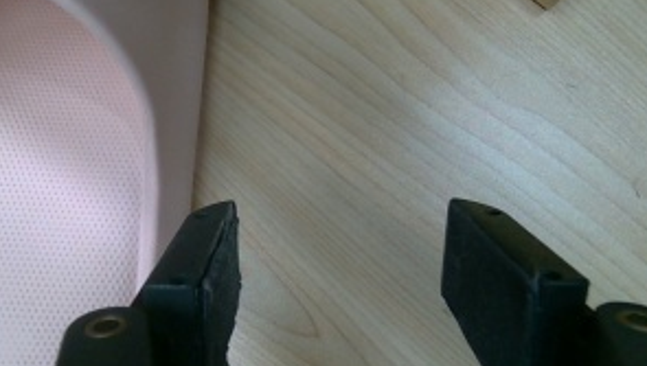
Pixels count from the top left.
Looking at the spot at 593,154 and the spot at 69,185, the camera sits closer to the spot at 69,185.
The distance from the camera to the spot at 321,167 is 0.193 m.
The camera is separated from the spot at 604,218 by 0.197 m.
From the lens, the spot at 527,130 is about 0.199 m away.
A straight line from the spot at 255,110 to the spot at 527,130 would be 0.111 m long.
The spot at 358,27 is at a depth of 0.199 m.
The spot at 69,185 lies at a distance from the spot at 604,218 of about 0.205 m.
